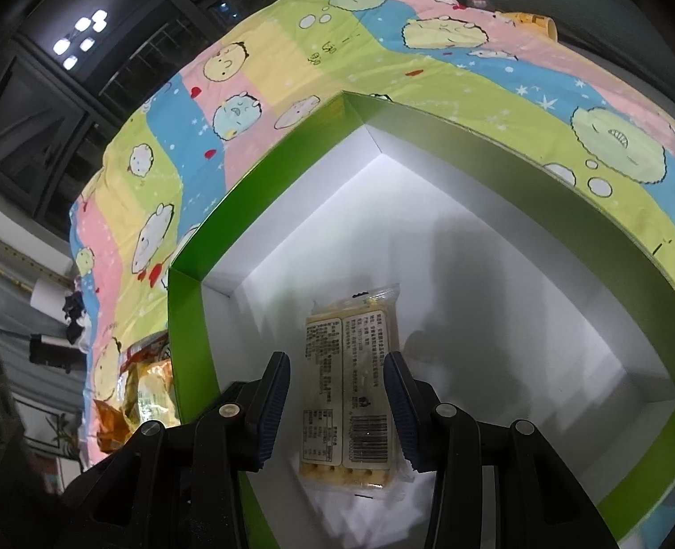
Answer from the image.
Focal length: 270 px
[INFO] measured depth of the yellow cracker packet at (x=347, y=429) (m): 0.124
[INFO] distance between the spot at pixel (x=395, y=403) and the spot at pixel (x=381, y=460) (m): 0.044
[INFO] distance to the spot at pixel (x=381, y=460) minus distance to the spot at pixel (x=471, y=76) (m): -0.131
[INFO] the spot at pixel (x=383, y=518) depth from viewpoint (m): 0.102
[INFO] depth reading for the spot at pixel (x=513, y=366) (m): 0.113
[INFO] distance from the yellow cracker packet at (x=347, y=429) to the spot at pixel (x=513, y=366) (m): 0.091
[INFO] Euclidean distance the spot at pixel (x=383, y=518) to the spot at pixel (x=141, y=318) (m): 0.413
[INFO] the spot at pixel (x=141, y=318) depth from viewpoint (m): 0.343
